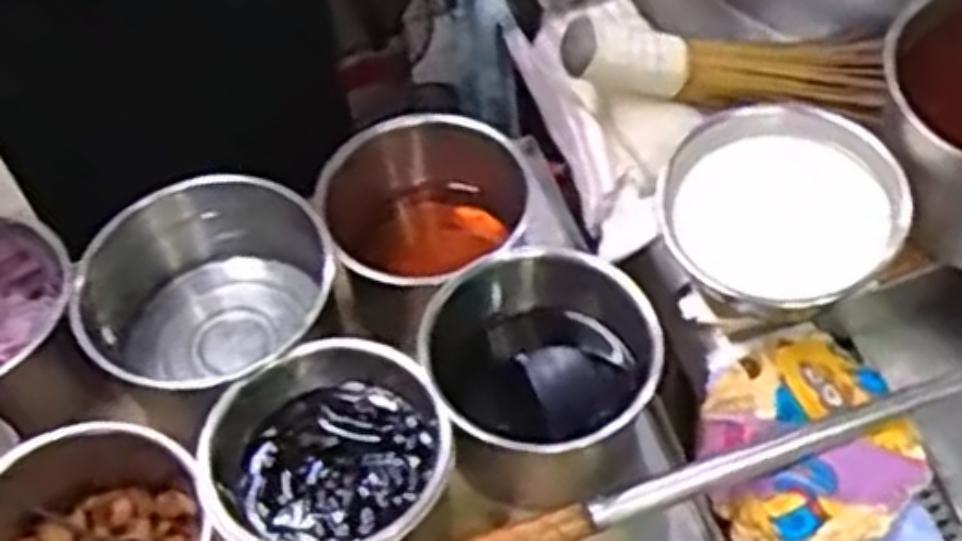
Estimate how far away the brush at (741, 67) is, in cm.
94.0
